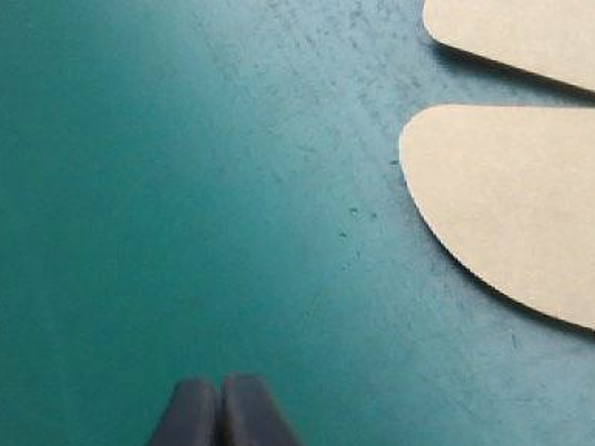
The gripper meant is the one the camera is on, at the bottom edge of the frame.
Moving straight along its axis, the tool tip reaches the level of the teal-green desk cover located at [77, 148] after fourteen inches.
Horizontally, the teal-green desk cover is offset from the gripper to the left.
